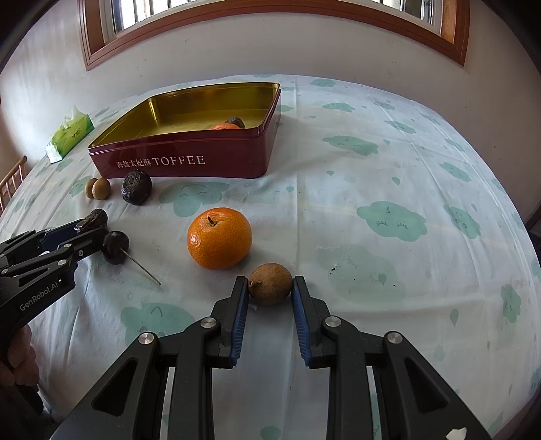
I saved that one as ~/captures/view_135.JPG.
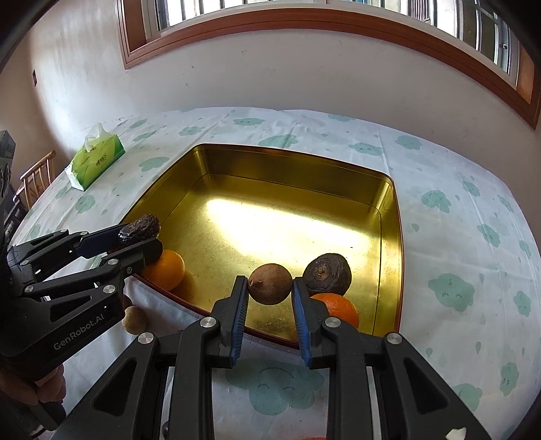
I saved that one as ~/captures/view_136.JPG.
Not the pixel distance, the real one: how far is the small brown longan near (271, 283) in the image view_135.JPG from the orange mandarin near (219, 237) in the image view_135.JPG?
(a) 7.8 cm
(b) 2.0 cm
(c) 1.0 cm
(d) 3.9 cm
(d)
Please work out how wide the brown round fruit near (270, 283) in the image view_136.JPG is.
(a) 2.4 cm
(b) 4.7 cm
(a)
